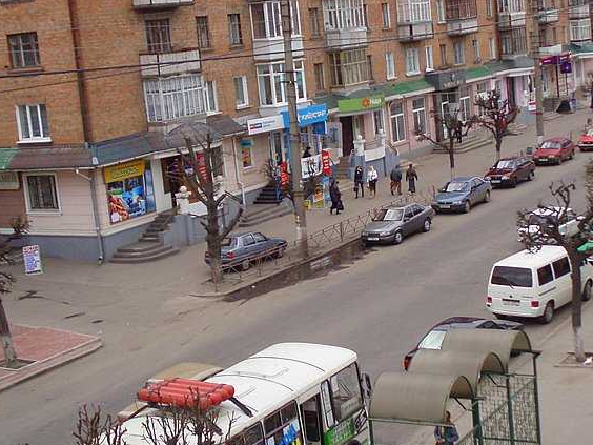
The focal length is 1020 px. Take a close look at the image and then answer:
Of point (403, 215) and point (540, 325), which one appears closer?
point (540, 325)

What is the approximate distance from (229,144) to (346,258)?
10538 mm

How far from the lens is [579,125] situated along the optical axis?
6292 cm

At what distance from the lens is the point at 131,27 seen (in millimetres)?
37375

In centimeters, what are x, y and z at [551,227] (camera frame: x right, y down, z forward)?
(540, 11, 2142)

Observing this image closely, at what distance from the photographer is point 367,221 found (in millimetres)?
38908

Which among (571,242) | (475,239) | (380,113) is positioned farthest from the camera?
(380,113)

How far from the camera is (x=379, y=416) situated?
14.0m

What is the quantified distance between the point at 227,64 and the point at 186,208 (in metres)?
7.62

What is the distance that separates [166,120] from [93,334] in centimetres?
1287

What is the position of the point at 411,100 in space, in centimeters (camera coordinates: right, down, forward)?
(633, -671, 5596)

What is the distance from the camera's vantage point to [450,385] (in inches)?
540

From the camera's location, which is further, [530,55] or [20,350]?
[530,55]

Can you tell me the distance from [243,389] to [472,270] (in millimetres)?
16826

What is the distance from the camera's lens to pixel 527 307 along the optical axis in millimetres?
24073

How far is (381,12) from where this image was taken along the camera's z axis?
53.2m

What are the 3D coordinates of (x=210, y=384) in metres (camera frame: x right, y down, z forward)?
(-1.16, 2.21, 14.08)

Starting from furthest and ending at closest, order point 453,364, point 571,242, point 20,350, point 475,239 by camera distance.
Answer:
point 475,239 → point 20,350 → point 571,242 → point 453,364

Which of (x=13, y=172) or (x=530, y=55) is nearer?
(x=13, y=172)

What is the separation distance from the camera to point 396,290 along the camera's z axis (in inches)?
1130

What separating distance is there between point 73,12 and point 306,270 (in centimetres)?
1210

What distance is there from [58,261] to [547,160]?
81.4 ft

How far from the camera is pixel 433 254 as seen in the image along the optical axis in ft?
109
